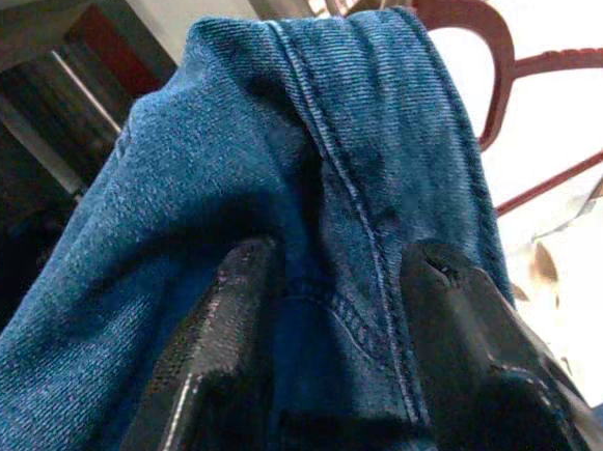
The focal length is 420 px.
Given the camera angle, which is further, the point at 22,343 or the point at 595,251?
the point at 595,251

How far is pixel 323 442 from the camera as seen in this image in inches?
4.54

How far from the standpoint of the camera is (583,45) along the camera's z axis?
0.436 meters

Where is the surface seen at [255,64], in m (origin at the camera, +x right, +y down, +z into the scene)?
(-0.010, -0.036, 0.093)

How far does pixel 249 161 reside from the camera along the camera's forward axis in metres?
0.094

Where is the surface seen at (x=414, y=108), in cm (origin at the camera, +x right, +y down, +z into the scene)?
(2.6, -2.7, 9.6)

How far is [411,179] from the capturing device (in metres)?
0.101

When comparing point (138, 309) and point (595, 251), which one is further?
point (595, 251)

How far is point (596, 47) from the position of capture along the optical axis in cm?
41.6

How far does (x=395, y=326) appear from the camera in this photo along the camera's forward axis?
10.1 cm

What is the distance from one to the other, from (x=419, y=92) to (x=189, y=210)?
5.8cm

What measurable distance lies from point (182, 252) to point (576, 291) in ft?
0.639

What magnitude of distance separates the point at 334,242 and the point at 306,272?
1.1 cm

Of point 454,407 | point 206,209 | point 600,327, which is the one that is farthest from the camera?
point 600,327

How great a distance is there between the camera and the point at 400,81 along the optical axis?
0.309 feet

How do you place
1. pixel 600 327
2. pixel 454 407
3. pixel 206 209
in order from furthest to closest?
pixel 600 327 → pixel 206 209 → pixel 454 407

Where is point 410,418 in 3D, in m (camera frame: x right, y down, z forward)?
(0.030, 0.052, 0.113)

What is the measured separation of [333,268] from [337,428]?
0.045 m

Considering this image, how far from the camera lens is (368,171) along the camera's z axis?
0.098 m

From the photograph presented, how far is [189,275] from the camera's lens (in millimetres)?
93

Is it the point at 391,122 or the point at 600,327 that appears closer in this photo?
the point at 391,122

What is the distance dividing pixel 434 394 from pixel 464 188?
49 mm

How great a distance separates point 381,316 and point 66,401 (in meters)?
0.068
